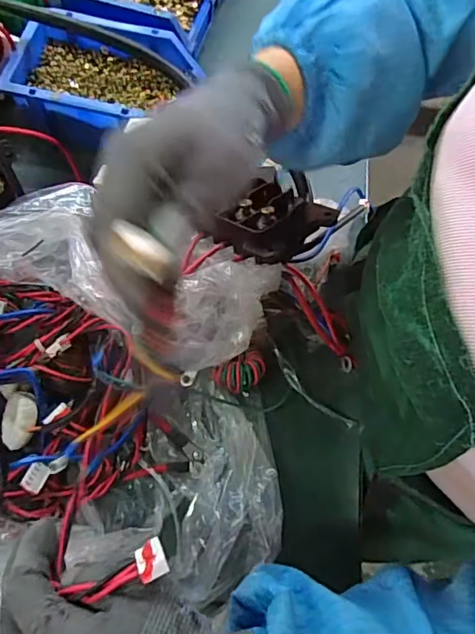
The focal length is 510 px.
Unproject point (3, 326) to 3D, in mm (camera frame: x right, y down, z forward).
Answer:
(-186, 7, 382)

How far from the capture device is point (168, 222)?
0.249m

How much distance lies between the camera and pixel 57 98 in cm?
44.5

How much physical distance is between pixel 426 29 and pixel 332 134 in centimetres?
7.6

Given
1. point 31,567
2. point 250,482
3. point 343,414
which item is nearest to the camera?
point 31,567

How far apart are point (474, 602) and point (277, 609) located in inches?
4.65

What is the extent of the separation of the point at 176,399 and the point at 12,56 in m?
0.361

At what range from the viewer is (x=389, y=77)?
11.69 inches

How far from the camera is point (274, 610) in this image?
0.264 metres

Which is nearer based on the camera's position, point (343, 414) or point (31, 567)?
point (31, 567)

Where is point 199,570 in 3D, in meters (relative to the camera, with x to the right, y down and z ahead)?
(-0.031, 0.184, 0.380)

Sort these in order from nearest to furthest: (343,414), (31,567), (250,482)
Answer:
(31,567) < (250,482) < (343,414)

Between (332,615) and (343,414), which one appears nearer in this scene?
(332,615)

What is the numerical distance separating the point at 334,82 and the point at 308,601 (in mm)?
289

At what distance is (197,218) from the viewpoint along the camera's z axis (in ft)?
0.809

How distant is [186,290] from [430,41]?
0.212 metres

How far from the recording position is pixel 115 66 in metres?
0.503

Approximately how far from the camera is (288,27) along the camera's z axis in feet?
0.941

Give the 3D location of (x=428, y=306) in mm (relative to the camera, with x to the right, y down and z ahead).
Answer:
(85, -6, 243)

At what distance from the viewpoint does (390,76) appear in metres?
0.296

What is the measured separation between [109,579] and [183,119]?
238mm

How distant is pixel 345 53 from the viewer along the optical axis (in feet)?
0.907
